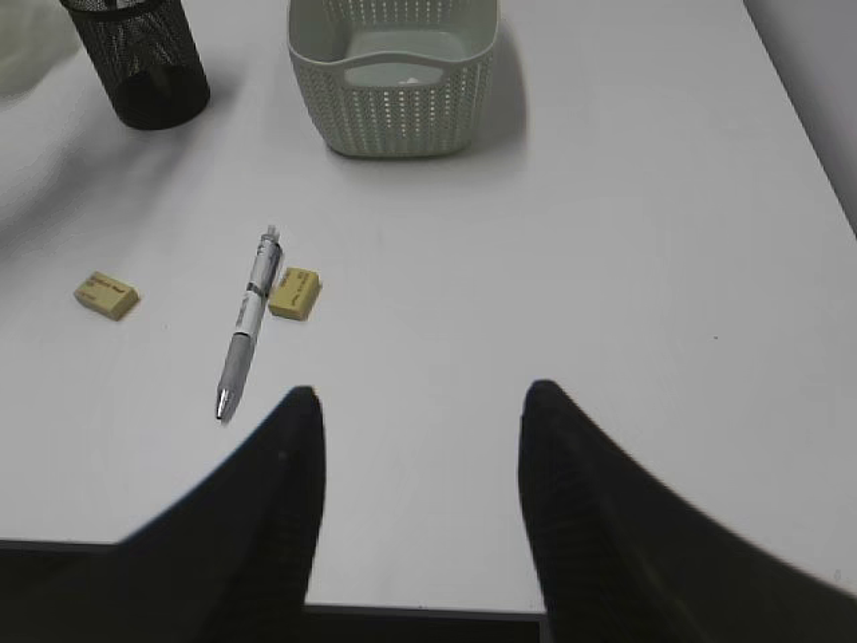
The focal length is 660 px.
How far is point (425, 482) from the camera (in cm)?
34.2
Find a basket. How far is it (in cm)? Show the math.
Location: (358, 74)
Edge pixels: (297, 78), (489, 78)
Span in the image = 489 - 297 = 192 px
Real span ≈ 12.9 cm
Depth = focal length · real span / span in the image = 660 · 12.9 / 192 = 44.3 cm
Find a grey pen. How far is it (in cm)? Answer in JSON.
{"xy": [269, 253], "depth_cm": 43.0}
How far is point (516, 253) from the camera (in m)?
0.437
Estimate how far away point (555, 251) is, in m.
0.438
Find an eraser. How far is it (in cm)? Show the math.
Location: (111, 298)
Edge pixels: (81, 284), (130, 307)
Span in the image = √((130 - 81)² + (307 - 284)²) = 54 px
Real span ≈ 3.4 cm
Depth = focal length · real span / span in the image = 660 · 3.4 / 54 = 41.6 cm
